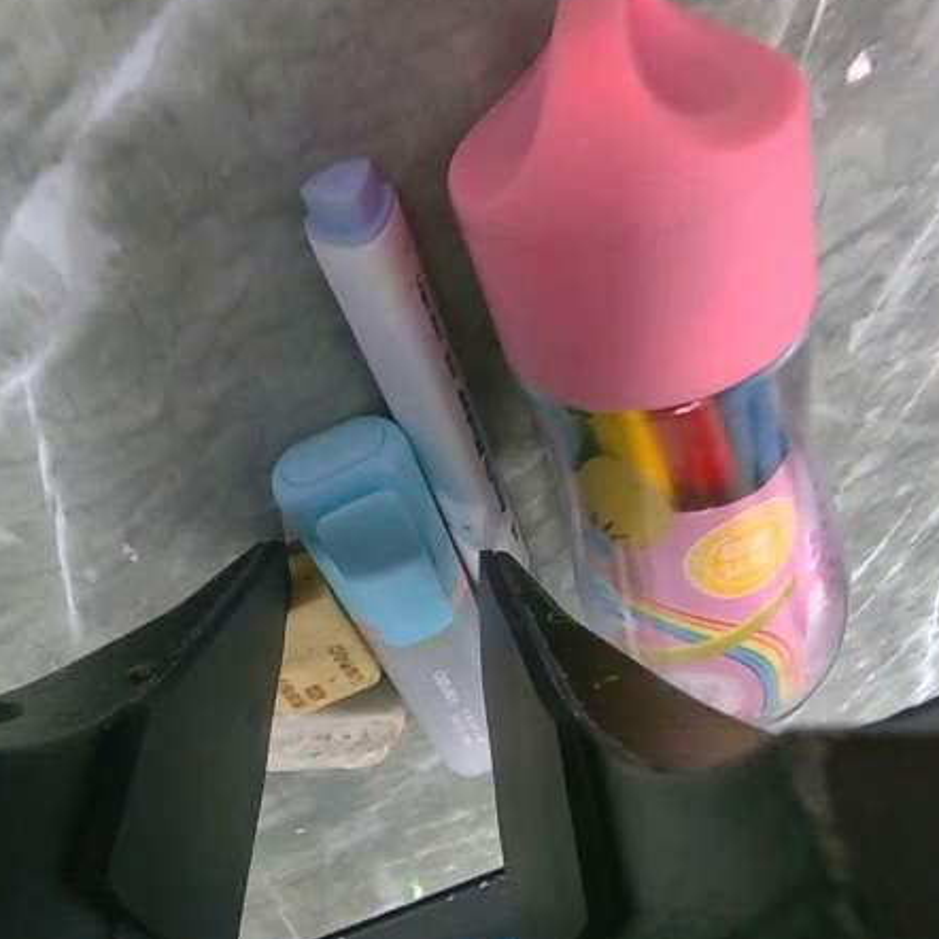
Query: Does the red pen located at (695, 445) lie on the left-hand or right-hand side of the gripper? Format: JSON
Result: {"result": "right"}
